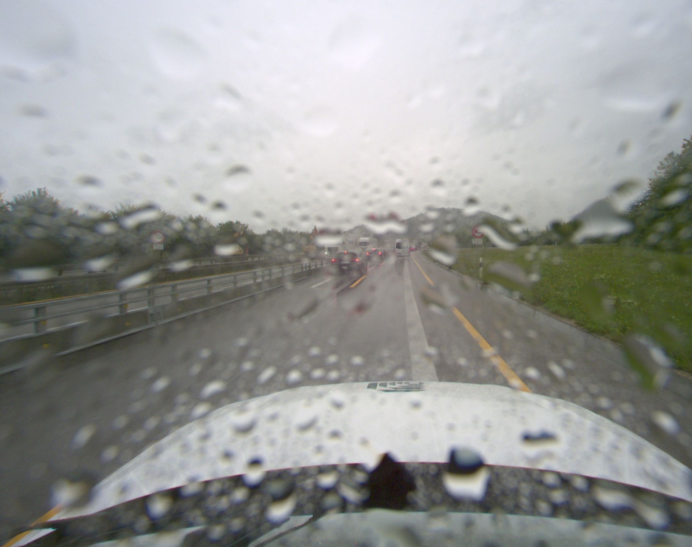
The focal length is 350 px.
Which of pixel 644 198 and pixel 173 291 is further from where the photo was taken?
pixel 644 198

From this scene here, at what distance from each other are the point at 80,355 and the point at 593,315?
976 centimetres

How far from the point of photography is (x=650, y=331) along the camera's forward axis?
5253mm

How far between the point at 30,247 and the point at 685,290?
168 ft

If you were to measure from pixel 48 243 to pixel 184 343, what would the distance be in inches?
1641

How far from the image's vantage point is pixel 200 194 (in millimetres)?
22039

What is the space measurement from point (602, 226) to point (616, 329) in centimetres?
7531

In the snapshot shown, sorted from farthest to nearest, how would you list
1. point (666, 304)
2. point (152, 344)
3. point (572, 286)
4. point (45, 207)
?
1. point (45, 207)
2. point (572, 286)
3. point (666, 304)
4. point (152, 344)

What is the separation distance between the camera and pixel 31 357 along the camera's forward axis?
5.63m

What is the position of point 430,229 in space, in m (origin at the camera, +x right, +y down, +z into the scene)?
(5.12, -2.59, 20.21)

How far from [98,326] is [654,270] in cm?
2129

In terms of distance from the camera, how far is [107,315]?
6414 mm

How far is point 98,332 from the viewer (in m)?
6.90

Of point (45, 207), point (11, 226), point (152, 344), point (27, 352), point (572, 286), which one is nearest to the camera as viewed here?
point (27, 352)

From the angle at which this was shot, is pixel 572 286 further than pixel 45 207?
No

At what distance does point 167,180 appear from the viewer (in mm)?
21351

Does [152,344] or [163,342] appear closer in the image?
[152,344]

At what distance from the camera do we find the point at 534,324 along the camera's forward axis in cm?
667

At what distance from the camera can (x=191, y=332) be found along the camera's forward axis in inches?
348

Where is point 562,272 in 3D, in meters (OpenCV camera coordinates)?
(11.66, -0.04, 17.60)

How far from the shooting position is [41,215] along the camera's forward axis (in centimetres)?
4215

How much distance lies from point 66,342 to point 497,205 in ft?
61.3

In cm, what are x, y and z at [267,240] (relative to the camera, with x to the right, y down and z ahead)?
(-301, -134, 1462)
